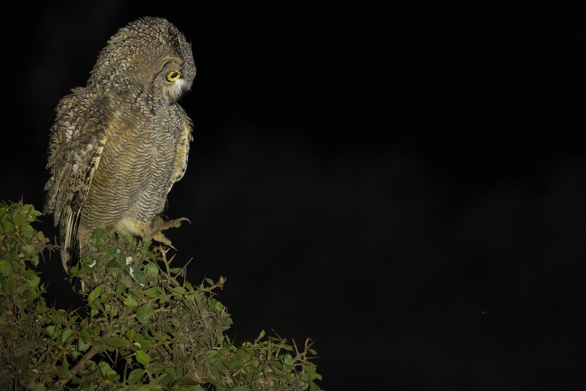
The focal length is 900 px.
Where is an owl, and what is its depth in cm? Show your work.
Position in the image: (121, 138)
Edge pixels: (67, 268), (163, 18)
Size in the image = √((163 − 67)² + (268 − 18)²) = 268 px
Real size ≈ 45.0 cm
Depth = focal length × real size / size in the image = 900 × 45.0 / 268 = 151.1 cm
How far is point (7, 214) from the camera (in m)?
1.245
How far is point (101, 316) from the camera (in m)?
1.257
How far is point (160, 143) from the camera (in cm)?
152.1
